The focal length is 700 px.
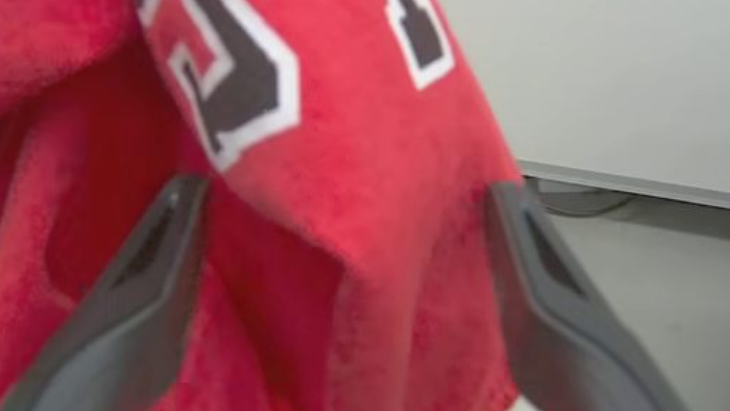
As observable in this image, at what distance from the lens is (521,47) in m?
0.697

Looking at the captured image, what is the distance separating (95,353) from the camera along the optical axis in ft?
0.235

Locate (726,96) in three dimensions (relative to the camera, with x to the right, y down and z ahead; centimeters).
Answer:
(35.0, -10.6, 66.6)

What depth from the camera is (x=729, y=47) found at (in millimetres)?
635

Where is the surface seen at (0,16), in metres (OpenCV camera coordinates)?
(-0.043, -0.022, 0.079)

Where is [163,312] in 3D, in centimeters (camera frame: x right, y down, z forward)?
(-2.3, 1.2, 7.8)

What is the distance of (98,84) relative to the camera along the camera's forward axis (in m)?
0.094

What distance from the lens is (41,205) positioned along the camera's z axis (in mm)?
93

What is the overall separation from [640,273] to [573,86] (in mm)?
219

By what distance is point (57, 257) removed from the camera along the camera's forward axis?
0.318ft

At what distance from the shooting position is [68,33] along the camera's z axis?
0.274 ft

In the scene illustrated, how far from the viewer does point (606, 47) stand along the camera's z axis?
26.38 inches

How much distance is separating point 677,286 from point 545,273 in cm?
73.2

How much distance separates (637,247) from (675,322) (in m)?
0.108

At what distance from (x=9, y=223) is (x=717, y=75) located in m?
0.694

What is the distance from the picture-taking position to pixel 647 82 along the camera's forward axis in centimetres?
68.1
